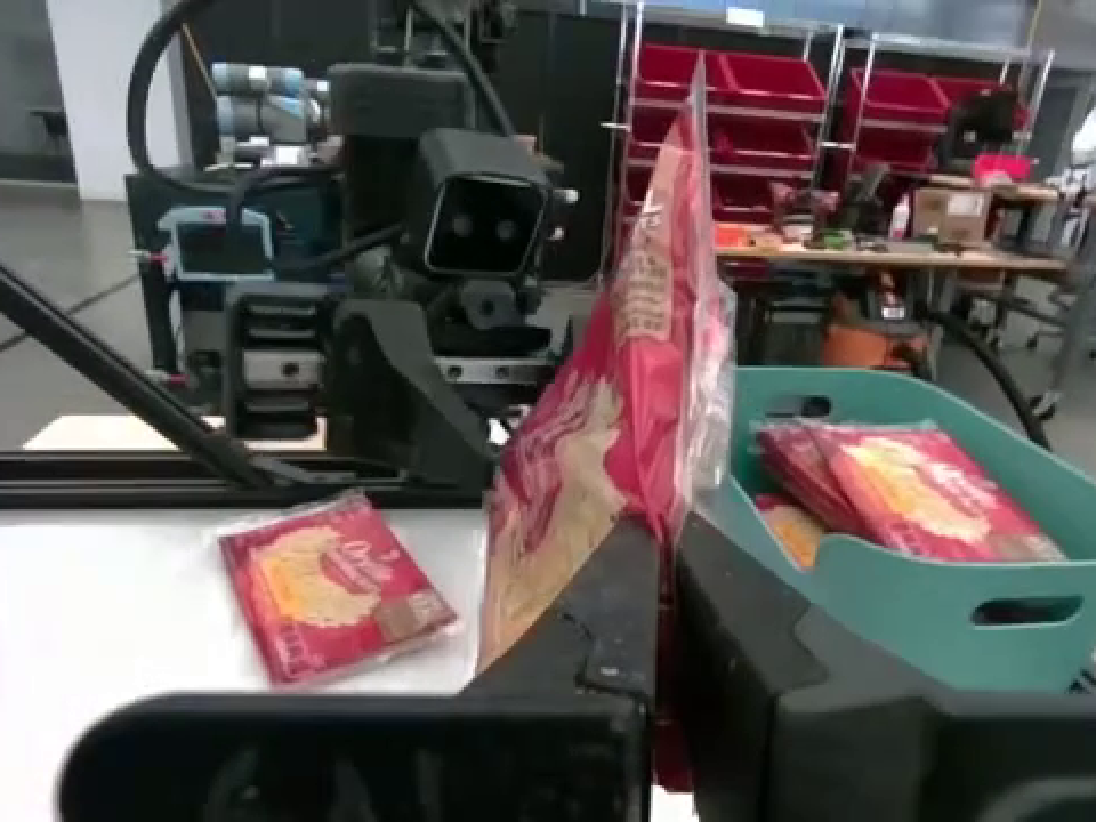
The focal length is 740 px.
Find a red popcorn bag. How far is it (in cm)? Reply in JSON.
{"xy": [341, 603], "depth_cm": 43.6}
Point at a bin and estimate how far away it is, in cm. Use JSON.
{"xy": [900, 597], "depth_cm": 34.4}
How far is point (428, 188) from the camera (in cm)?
28.0
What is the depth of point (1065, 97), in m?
4.035
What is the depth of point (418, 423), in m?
0.237
